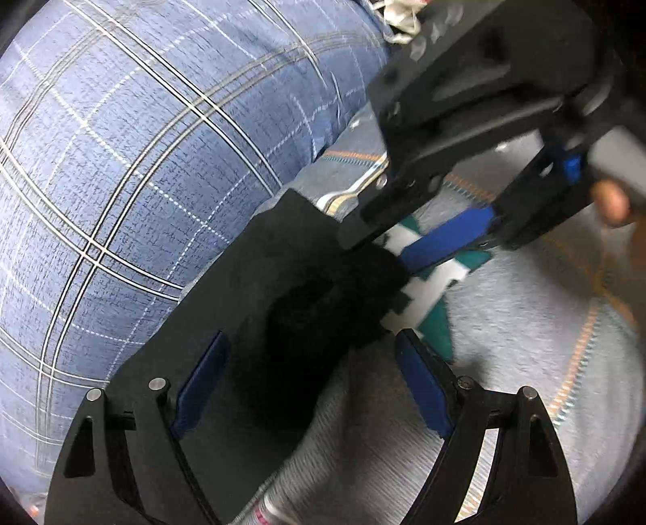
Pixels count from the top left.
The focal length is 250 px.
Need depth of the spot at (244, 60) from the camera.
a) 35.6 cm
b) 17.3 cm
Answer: b
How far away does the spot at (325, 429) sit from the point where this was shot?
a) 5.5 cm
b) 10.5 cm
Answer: b
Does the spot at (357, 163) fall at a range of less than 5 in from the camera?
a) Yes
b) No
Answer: b
